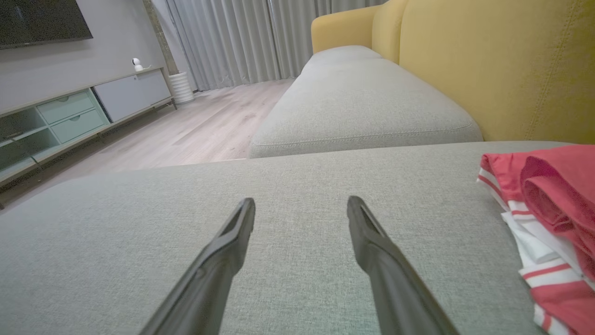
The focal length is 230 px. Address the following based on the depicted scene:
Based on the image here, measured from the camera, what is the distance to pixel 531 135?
40.1 cm

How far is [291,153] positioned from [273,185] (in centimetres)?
25.6

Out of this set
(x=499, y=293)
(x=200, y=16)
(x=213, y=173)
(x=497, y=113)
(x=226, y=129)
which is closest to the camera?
(x=499, y=293)

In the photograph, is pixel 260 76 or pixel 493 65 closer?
pixel 493 65

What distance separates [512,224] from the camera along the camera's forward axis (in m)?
0.179

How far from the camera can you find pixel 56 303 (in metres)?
0.196

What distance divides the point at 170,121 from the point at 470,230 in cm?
259.1

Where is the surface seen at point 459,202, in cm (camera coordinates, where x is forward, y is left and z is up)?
(22.2, -15.7, -1.5)

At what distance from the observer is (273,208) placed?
25.2 cm

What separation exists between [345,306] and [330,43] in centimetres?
263.7

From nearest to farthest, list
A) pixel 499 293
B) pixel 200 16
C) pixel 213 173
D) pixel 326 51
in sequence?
pixel 499 293, pixel 213 173, pixel 326 51, pixel 200 16

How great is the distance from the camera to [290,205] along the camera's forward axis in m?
0.253

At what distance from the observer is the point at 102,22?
6.779ft

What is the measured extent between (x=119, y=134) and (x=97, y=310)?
2.590 meters

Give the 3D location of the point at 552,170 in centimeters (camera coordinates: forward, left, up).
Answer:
(14.9, -17.4, 1.1)

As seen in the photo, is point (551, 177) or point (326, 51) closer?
point (551, 177)

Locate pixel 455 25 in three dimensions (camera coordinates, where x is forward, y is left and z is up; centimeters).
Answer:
(60.4, -42.9, 43.8)

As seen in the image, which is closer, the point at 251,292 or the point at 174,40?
the point at 251,292

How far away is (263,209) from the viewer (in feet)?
0.832

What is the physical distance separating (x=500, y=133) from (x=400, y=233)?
437 millimetres

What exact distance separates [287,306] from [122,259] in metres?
0.180

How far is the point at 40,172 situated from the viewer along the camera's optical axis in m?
1.659

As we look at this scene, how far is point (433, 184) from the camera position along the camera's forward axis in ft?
0.826
